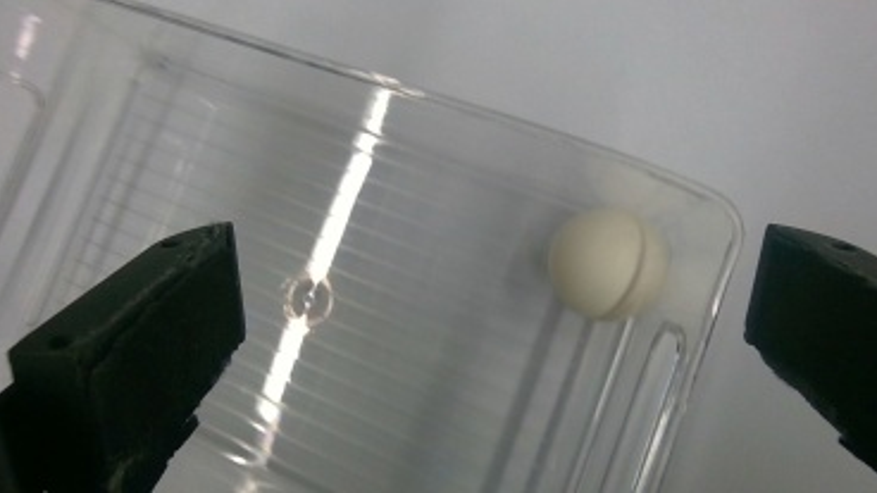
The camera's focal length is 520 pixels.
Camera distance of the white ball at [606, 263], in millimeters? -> 170mm
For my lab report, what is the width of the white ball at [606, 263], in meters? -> 0.039m
